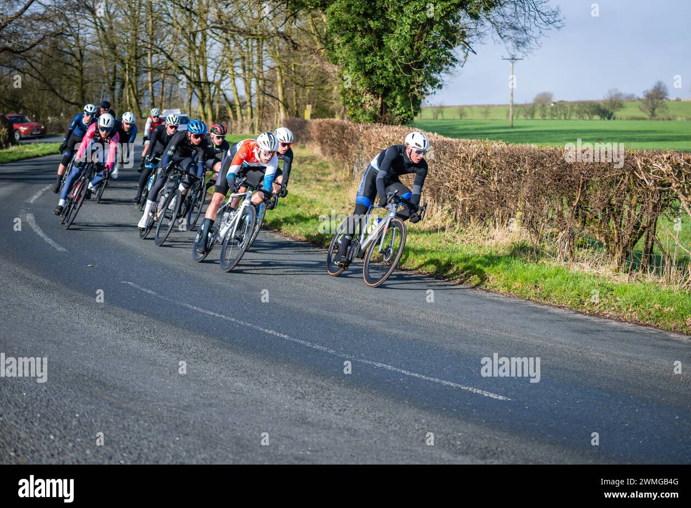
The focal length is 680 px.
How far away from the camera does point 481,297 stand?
971 centimetres

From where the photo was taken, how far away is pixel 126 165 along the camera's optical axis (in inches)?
1091

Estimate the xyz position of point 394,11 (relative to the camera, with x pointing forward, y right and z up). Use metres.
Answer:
(24.01, 1.73, 8.61)

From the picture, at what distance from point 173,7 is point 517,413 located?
45.8m

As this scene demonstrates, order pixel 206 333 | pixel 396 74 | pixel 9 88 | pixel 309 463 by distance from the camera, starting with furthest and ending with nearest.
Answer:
pixel 9 88 → pixel 396 74 → pixel 206 333 → pixel 309 463

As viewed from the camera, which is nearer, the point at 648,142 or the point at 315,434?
the point at 315,434

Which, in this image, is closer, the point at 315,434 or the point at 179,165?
the point at 315,434

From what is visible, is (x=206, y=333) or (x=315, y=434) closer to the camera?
(x=315, y=434)

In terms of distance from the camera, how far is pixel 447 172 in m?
14.0

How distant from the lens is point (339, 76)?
27.6 meters

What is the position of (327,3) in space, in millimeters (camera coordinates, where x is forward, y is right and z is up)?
(26955, -734, 9988)

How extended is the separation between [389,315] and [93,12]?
2917 cm

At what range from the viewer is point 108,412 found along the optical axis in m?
4.97

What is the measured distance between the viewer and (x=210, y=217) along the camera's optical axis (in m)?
10.7

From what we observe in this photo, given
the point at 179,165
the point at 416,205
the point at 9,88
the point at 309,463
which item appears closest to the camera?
the point at 309,463

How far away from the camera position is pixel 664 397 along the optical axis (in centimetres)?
587

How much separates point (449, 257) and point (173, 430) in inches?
289

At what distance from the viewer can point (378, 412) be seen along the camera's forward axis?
5.23 meters

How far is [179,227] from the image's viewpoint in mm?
13855

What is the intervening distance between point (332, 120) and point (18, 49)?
16.2m

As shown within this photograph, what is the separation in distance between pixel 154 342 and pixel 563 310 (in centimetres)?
534

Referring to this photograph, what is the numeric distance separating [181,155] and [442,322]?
657cm
